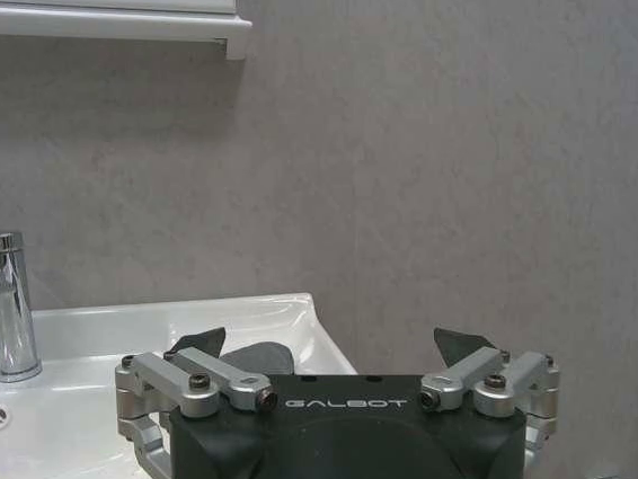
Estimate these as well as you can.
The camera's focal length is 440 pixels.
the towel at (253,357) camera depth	50.1 cm
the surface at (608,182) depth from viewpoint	82.4 cm
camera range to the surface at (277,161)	68.8 cm
